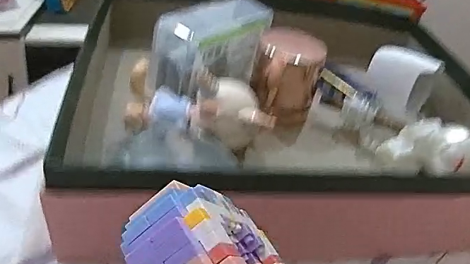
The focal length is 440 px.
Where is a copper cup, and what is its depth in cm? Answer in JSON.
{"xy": [290, 59], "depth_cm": 26.4}
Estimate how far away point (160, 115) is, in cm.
23.7
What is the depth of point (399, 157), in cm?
24.2
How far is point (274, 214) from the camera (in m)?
0.19
